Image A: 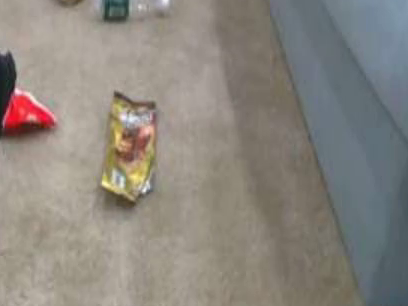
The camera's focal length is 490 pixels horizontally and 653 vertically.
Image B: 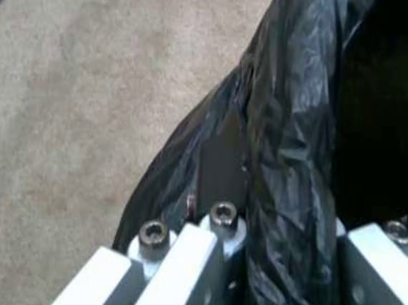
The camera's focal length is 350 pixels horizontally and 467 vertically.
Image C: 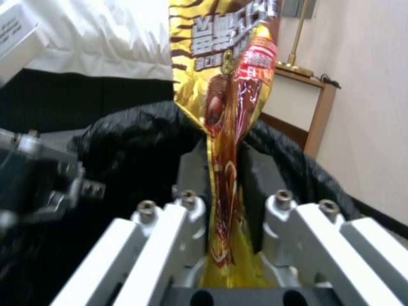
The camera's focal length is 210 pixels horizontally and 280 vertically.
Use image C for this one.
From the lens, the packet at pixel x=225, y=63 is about 0.12 m away.
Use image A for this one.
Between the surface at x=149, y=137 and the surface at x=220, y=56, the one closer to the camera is the surface at x=149, y=137.
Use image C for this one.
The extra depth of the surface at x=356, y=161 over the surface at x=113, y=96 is 0.42 m.
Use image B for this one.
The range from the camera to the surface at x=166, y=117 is 0.58 m.
